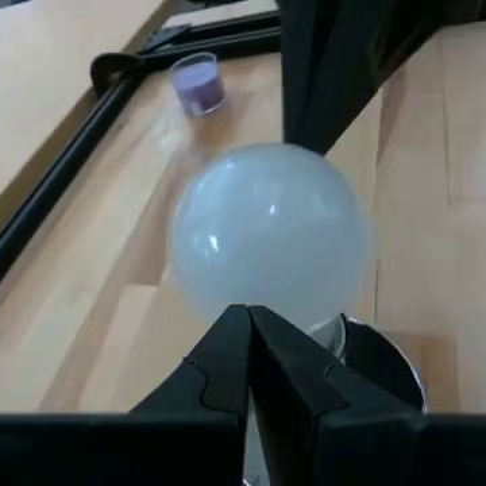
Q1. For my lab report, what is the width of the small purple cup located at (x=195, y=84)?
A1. 0.046 metres

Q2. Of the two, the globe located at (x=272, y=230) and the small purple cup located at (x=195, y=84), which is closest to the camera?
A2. the globe

